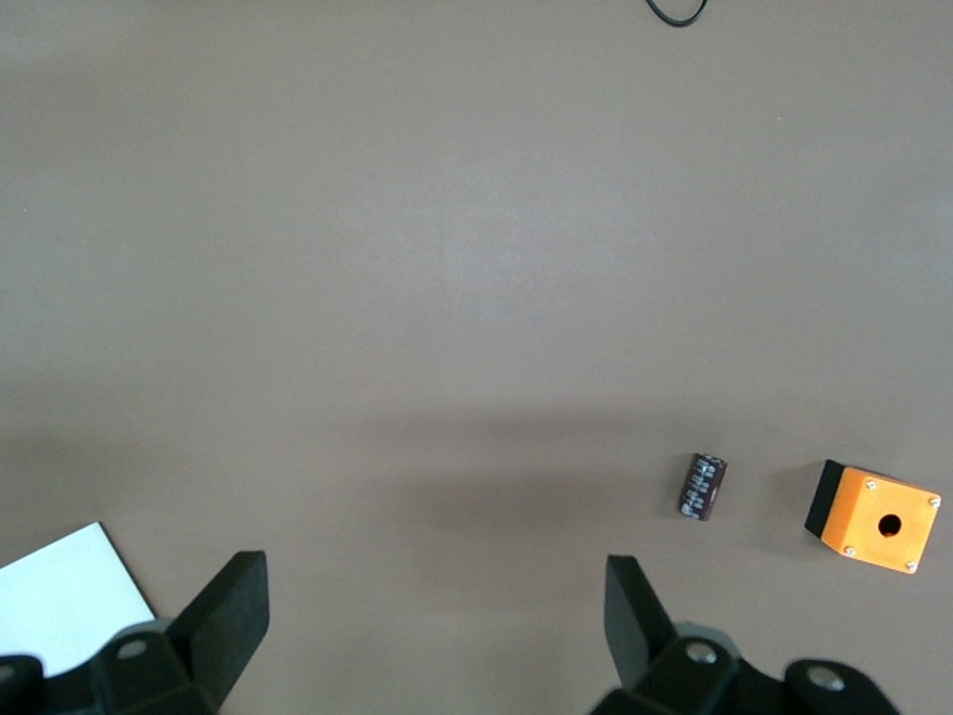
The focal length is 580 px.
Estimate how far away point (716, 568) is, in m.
0.60
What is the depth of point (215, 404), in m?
0.60
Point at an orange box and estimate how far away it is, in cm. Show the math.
Pixel: (871, 517)
Edge pixels: (857, 560), (884, 478)
Span in pixels = sqrt((884 - 857)^2 + (560 - 478)^2) = 86 px
True span: about 7.9 cm
Depth = focal length * true span / span in pixels = 580 * 7.9 / 86 = 53.3 cm
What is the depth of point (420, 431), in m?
0.59
